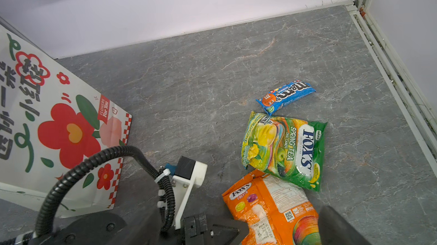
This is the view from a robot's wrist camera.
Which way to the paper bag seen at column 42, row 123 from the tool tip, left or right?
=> left
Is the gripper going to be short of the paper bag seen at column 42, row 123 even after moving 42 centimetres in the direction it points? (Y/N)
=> N
